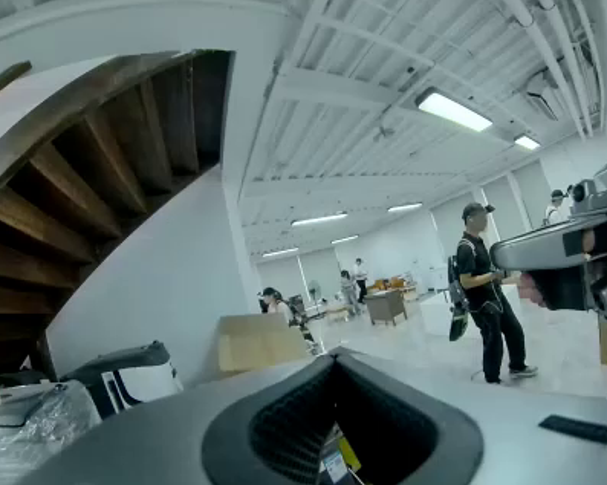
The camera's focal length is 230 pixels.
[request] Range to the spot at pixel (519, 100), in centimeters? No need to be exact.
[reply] 178 centimeters
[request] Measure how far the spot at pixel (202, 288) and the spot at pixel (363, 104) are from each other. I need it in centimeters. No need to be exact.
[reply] 193 centimeters
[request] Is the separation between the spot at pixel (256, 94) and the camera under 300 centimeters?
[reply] Yes
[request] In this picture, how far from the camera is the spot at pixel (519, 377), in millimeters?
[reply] 1496 millimeters
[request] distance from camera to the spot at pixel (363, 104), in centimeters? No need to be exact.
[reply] 153 centimeters
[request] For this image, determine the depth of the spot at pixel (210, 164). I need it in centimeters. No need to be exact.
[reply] 197 centimeters
